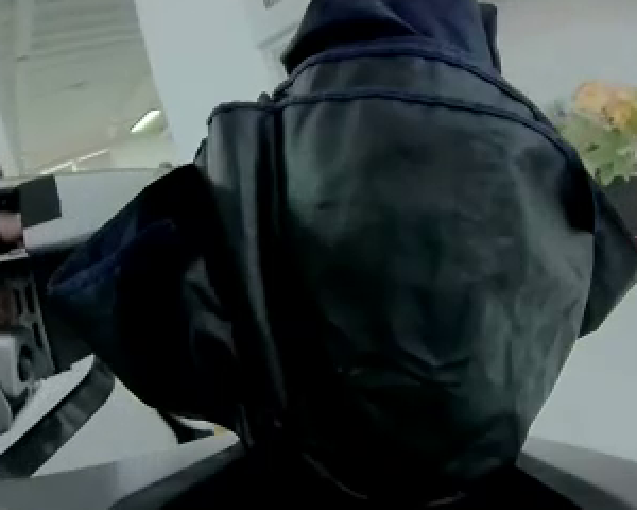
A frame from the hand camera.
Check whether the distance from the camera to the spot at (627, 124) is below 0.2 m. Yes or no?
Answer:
No
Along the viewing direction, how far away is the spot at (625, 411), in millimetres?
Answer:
192
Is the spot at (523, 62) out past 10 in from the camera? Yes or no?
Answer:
Yes
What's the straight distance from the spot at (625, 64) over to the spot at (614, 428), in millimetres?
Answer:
647
